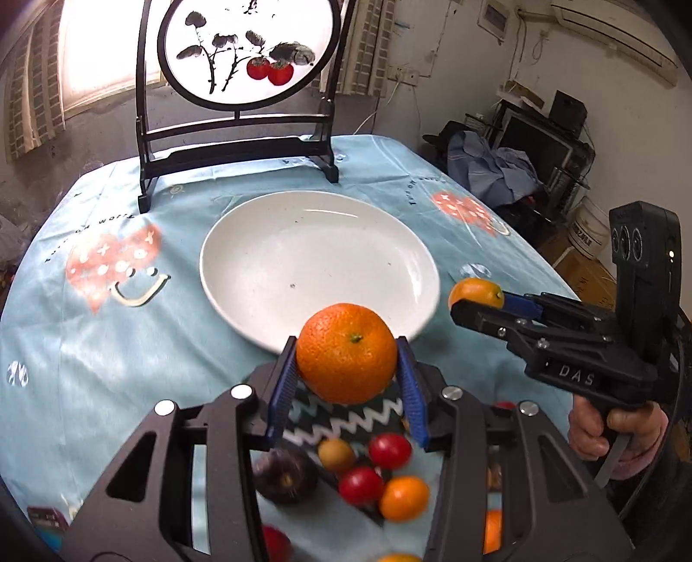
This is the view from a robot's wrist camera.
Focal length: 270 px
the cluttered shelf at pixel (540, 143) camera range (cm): 101.1
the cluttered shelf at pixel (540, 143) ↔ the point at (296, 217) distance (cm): 143.5
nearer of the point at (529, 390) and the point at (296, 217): point at (529, 390)
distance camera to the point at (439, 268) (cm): 33.5
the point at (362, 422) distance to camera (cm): 19.1
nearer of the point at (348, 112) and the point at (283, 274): point at (283, 274)
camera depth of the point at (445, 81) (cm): 106.2
